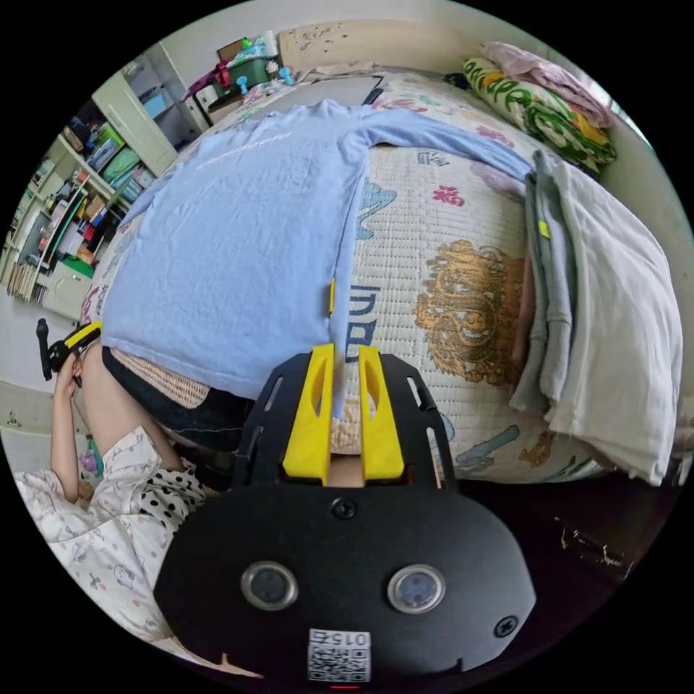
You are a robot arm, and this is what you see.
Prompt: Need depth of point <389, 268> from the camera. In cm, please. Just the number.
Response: 47.6

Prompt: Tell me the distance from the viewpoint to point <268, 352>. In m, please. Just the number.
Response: 0.450

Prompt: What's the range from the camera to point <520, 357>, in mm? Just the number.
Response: 320

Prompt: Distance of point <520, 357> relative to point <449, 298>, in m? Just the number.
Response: 0.210

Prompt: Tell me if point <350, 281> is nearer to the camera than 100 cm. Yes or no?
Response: yes

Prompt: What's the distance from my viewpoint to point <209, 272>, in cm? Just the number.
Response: 50.4

